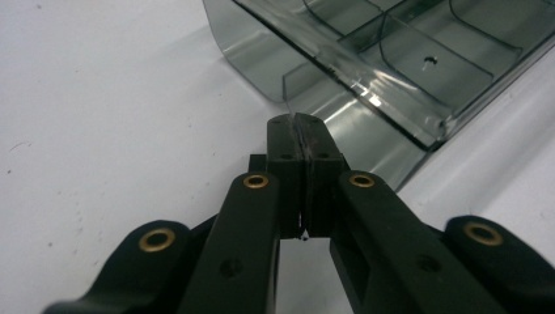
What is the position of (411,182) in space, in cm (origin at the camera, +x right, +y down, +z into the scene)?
(5.5, 1.0, 11.7)

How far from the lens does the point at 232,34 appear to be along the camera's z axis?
0.17 metres

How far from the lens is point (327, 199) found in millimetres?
85

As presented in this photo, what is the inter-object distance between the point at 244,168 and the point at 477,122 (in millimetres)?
109

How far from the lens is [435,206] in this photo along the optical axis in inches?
4.42

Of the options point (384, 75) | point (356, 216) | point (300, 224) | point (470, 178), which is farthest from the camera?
point (384, 75)

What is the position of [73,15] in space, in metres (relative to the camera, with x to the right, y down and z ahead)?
(-0.132, -0.092, 0.182)

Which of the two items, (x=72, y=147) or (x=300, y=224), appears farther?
(x=72, y=147)

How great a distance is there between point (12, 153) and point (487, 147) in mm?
215

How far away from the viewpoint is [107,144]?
0.431ft

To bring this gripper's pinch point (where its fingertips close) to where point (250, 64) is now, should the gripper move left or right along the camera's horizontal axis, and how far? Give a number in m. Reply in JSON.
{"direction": "left", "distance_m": 0.020}

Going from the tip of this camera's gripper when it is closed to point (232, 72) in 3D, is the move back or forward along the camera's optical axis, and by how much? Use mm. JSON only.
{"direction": "forward", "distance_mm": 44}

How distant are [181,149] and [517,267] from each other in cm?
11.9

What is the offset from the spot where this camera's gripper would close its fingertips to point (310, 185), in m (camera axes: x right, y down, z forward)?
(0.005, 0.013, -0.024)

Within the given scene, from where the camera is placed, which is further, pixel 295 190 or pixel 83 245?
pixel 83 245

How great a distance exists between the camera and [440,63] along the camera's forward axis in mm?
154

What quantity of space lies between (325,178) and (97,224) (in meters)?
0.09

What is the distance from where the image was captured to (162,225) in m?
0.06

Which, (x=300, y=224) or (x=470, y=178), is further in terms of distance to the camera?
(x=470, y=178)

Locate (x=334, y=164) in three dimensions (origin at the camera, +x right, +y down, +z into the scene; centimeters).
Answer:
(1.6, 0.2, 8.2)

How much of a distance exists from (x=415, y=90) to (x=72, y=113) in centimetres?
17.1

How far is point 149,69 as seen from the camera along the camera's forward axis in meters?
0.15

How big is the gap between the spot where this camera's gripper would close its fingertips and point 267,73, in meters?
0.06

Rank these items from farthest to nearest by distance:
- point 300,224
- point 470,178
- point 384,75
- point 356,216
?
point 384,75 → point 470,178 → point 300,224 → point 356,216

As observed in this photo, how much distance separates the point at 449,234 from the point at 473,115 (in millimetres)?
99

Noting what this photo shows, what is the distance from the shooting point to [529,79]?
143 mm

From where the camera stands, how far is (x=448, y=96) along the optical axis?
14.1 cm
